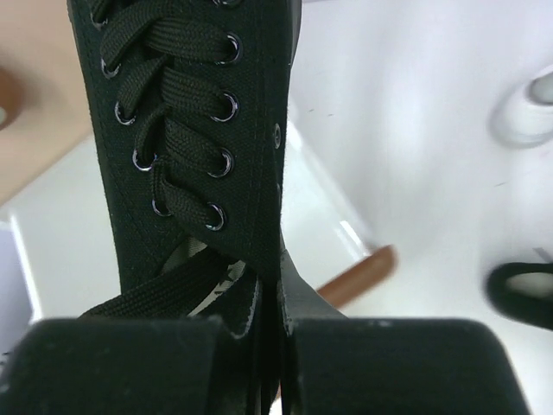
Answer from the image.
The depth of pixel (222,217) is 9.8 cm.
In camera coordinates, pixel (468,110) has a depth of 46.1 cm.
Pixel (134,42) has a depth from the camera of 9.9 cm.
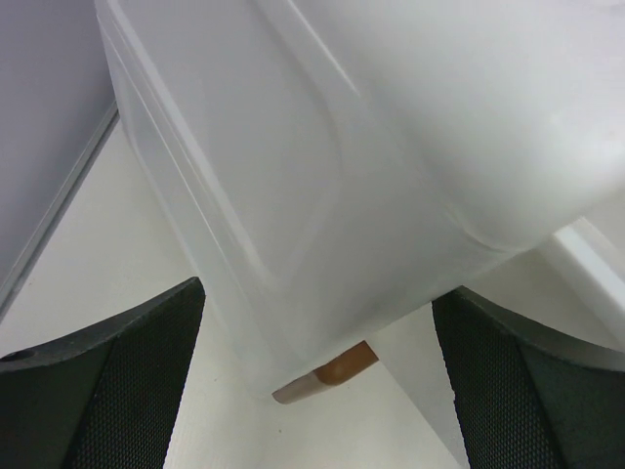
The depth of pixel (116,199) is 54.3 cm.
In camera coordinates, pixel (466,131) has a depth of 7.2 cm.
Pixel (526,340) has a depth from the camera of 7.9 cm.
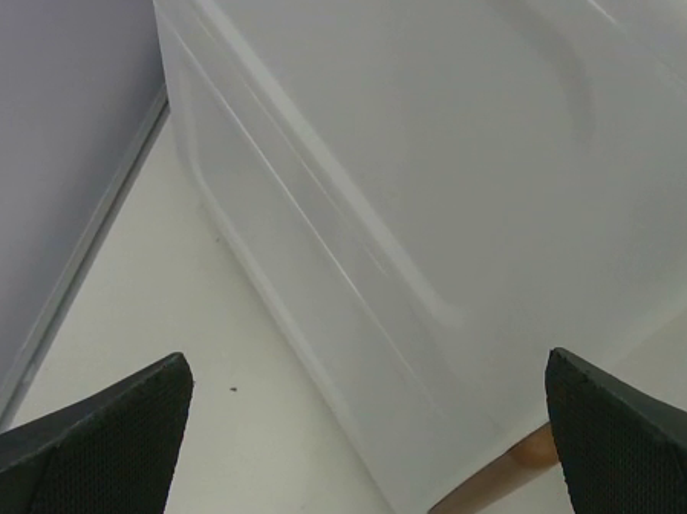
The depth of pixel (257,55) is 31.1 cm.
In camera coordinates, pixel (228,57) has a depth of 34.4 cm.
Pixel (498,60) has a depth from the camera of 16.7 cm.
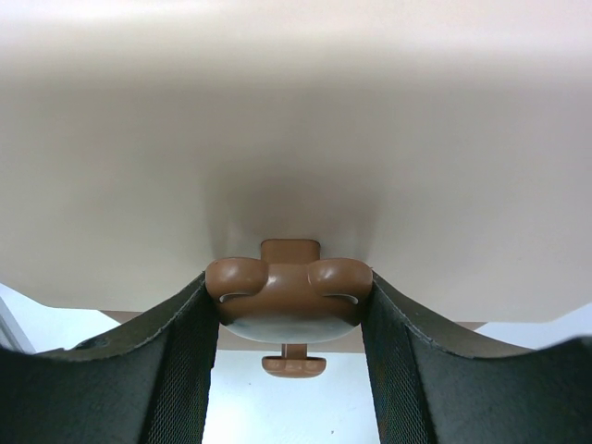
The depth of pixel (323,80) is 8.3 cm.
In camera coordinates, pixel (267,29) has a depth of 7.6 cm.
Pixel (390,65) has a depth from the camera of 8.1 cm.
